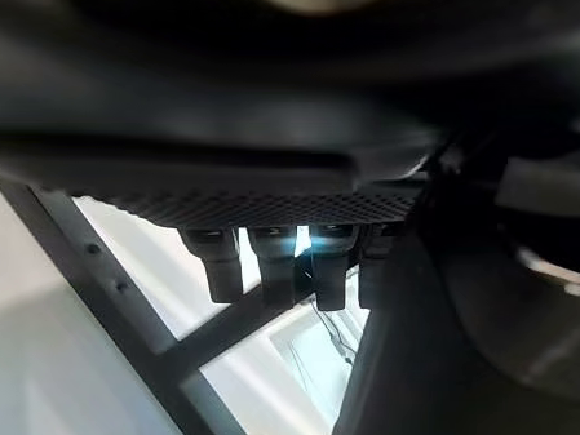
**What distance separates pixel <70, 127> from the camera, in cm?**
5.8 cm

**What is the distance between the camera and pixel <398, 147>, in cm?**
5.9 cm

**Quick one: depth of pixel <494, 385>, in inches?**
2.2 in

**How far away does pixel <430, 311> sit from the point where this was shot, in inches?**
2.4 in

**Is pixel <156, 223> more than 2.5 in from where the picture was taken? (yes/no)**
yes

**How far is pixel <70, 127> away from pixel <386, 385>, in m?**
0.065 m

